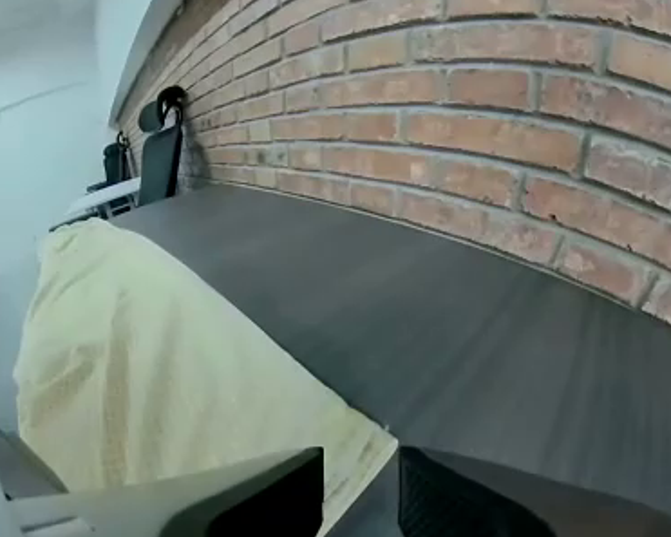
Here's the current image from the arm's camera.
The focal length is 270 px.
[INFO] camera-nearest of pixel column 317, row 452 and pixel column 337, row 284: Pixel column 317, row 452
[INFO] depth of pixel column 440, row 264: 12 in
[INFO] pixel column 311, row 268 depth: 13 in
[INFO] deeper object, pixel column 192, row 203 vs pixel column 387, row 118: Pixel column 192, row 203
